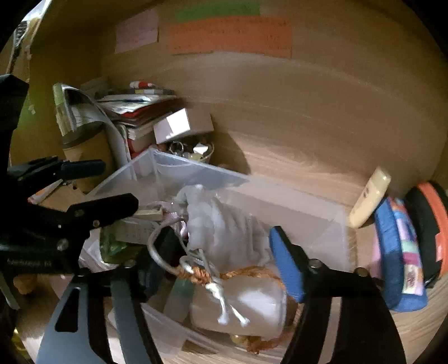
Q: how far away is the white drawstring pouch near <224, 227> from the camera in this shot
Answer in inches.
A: 4.4
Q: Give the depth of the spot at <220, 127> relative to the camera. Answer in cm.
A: 29.0
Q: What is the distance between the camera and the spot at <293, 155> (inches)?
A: 10.3
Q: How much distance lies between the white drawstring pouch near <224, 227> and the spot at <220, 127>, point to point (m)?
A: 0.219
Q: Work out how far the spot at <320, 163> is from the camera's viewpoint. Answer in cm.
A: 24.6
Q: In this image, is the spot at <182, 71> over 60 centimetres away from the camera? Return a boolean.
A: False
